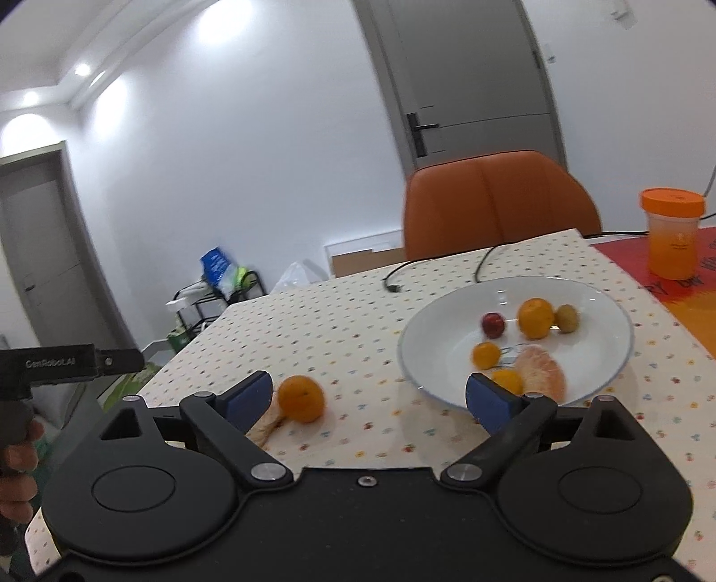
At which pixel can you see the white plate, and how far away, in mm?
(620, 354), 195 mm

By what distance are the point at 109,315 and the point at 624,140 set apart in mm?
3417

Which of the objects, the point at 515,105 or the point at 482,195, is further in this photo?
the point at 515,105

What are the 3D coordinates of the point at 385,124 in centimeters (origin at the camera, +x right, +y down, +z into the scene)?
(9.0, -89.2, 157.6)

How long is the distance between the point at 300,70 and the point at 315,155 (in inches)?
20.24

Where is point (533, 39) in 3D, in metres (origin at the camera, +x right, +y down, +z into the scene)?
(0.870, -1.349, 1.196)

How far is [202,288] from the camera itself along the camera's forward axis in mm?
1980

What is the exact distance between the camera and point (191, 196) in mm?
1899

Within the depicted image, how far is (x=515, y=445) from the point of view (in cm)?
6.4

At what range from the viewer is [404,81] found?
1448 mm

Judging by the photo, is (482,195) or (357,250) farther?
(357,250)

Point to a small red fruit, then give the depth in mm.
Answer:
[492, 325], 309 mm

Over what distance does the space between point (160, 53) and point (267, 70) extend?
0.934 metres

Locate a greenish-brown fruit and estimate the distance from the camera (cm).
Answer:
(567, 318), 27.4 cm

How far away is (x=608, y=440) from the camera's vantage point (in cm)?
5.7

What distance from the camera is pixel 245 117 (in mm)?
1649

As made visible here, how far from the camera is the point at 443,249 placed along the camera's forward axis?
662 mm

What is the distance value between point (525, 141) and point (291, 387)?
1.724m

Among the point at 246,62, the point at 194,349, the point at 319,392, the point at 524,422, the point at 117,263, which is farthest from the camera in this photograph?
the point at 117,263

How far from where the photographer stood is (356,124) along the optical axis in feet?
5.244

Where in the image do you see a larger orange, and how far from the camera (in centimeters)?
(301,399), 27.2 centimeters

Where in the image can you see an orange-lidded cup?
(671, 233)
